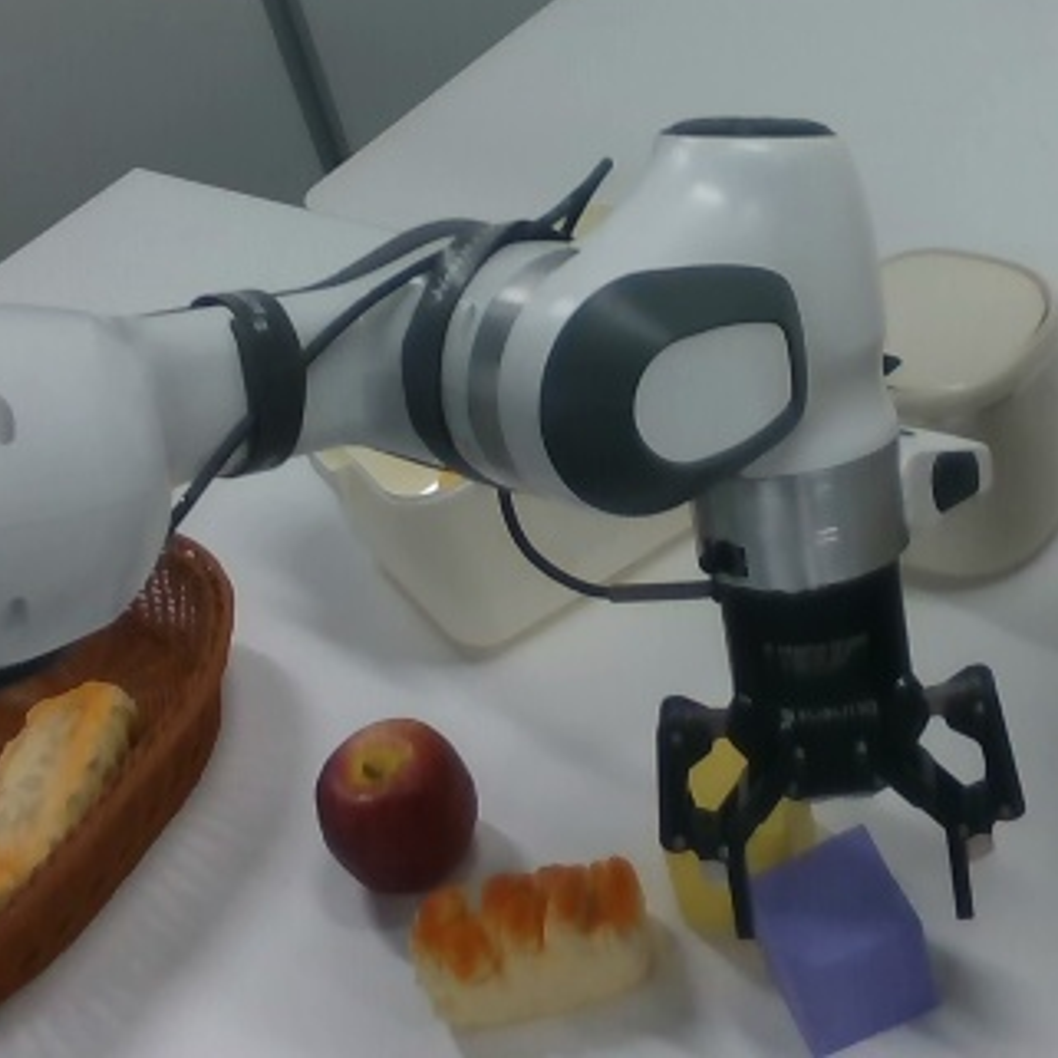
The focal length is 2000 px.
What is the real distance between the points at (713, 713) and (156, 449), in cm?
33.2
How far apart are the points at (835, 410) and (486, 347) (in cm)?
14.0
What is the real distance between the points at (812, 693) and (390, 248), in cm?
24.2
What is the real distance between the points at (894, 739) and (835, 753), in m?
0.025
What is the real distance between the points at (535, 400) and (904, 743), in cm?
24.7
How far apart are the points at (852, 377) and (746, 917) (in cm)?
25.0
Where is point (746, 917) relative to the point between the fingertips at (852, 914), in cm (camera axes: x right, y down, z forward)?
-4.6, -0.1, -0.9
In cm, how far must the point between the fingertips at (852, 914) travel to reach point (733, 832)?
6.9
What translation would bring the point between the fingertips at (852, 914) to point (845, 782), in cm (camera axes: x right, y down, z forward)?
-0.6, -6.3, -2.8
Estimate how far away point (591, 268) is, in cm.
70.5
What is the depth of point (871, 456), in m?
0.770
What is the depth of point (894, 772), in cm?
81.8
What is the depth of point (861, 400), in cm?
76.8
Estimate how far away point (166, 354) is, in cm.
68.3
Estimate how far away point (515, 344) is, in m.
0.700
